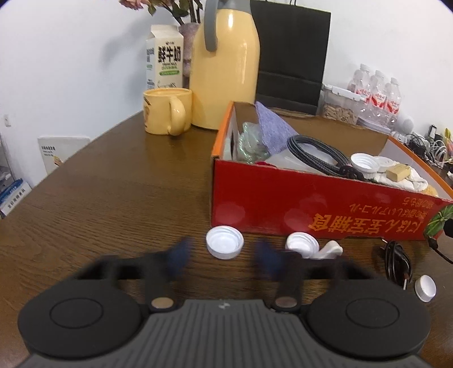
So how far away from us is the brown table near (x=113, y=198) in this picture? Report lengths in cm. 21.5cm.
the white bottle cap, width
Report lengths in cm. 3.1cm.
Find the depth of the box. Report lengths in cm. 16.4cm.
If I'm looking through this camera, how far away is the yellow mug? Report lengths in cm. 34.7cm.
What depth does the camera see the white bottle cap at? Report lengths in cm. 16.6cm.
